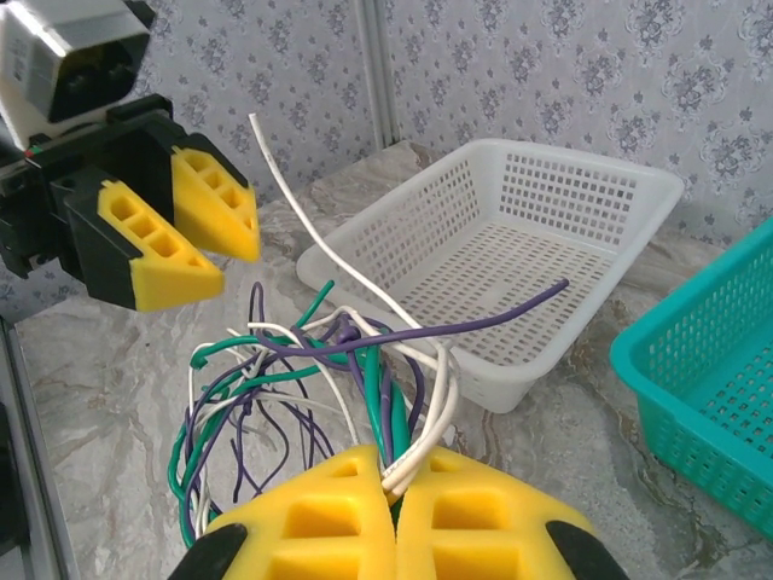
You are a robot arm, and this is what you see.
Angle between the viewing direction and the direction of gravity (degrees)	51°
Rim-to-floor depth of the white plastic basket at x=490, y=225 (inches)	4 in
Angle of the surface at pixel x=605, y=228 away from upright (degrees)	16°
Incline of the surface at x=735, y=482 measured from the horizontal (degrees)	75°
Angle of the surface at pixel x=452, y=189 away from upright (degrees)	13°
